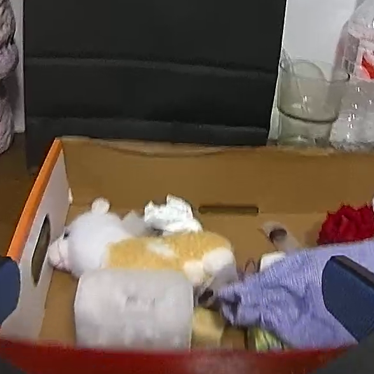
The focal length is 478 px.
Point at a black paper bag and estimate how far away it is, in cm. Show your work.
Position in the image: (155, 3)
Edge pixels: (22, 9), (285, 15)
Apparent size = sqrt((285 - 22)**2 + (15 - 9)**2) = 263 px
Physical size ~ 25.4 cm
Depth = focal length * physical size / apparent size = 478 * 25.4 / 263 = 46.2 cm
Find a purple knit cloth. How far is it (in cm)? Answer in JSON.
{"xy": [301, 289], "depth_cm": 29.6}
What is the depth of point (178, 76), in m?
0.47
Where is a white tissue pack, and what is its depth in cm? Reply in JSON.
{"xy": [133, 304], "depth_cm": 24.0}
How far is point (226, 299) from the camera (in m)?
0.31
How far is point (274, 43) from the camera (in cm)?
45.1
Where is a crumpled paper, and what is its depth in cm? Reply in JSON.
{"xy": [170, 214], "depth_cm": 38.8}
